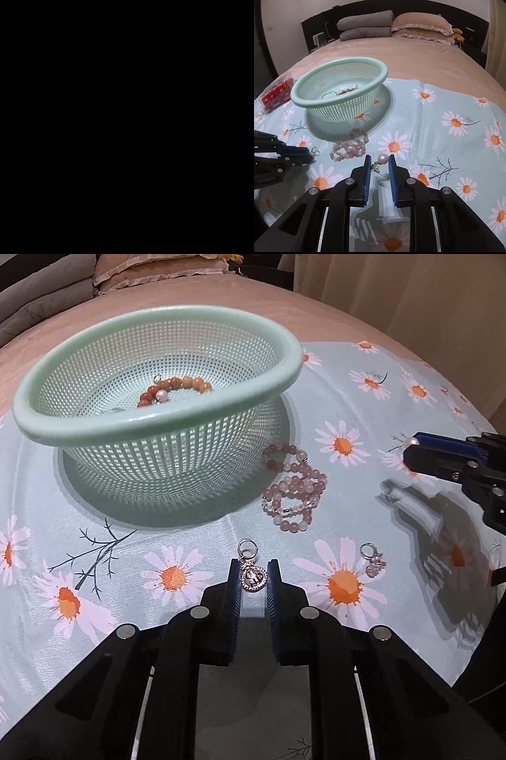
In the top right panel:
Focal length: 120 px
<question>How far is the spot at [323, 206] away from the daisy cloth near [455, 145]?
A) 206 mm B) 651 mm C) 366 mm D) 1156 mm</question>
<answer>A</answer>
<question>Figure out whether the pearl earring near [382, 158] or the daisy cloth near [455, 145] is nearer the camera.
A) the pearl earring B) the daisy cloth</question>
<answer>A</answer>
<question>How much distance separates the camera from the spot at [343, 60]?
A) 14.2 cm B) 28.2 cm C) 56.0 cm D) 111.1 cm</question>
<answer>B</answer>
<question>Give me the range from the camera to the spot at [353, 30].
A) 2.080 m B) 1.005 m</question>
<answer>B</answer>
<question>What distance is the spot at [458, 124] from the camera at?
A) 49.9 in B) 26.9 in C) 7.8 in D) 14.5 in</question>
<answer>C</answer>
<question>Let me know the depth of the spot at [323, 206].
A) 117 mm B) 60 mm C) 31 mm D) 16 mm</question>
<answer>B</answer>
